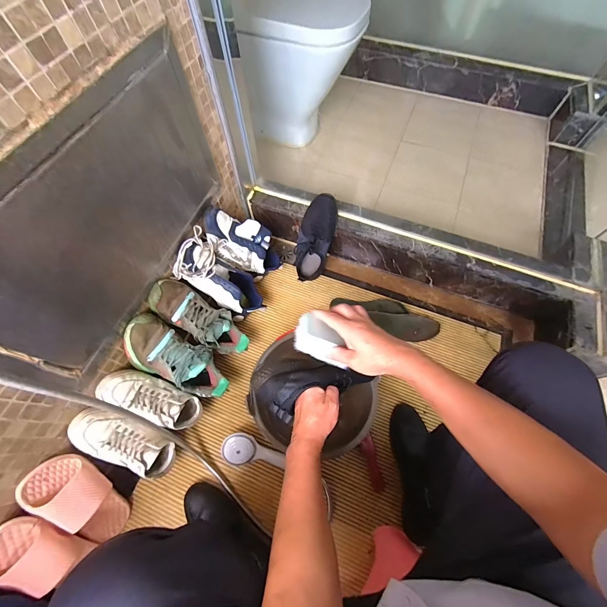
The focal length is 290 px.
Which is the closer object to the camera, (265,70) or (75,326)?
(75,326)

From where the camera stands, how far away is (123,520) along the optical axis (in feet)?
2.247

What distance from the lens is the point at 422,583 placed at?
348 millimetres

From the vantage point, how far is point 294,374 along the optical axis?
0.526 meters

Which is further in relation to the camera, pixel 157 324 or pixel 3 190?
pixel 157 324

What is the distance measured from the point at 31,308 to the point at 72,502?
1.302ft

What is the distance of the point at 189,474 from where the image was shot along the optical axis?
2.408 feet

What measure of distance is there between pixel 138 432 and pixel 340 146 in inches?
50.35

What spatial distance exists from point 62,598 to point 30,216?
0.436 meters

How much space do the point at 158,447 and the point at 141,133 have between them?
25.16 inches

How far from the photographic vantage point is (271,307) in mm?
928

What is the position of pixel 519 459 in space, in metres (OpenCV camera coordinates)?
(0.238, 0.173, 0.324)

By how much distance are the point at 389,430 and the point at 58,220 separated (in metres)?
0.812

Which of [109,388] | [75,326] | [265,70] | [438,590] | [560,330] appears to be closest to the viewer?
[438,590]

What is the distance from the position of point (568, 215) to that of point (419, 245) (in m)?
0.678

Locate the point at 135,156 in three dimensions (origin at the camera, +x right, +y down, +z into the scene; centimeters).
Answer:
(-29.6, -25.8, 51.8)

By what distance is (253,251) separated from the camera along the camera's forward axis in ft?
2.736

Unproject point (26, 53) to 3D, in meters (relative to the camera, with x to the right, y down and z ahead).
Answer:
(-0.334, -0.302, 0.354)

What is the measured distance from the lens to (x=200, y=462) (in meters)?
0.729

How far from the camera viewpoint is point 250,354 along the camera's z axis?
2.859 feet

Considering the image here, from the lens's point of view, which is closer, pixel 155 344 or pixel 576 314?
pixel 155 344

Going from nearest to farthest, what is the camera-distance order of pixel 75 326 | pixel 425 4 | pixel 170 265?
pixel 75 326, pixel 170 265, pixel 425 4

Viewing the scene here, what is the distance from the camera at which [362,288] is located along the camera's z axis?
940 millimetres
